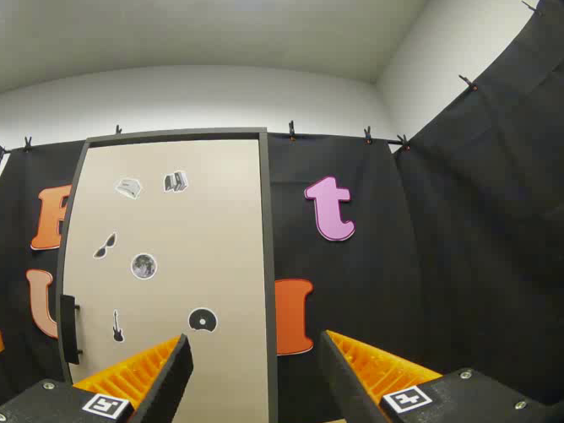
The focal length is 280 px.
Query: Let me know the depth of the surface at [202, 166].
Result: Roughly 0.494 metres.
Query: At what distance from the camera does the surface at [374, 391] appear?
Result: 0.083 metres, roughly.
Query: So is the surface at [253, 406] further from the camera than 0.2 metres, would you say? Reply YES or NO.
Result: YES
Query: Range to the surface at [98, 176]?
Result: Somewhere near 0.454 metres.
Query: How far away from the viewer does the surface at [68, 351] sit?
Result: Approximately 0.284 metres.
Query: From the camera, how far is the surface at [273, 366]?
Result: About 0.372 metres from the camera.
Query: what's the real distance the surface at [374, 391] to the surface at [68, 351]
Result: 0.471 metres
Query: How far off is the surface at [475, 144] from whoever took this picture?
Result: Depth: 0.779 metres.
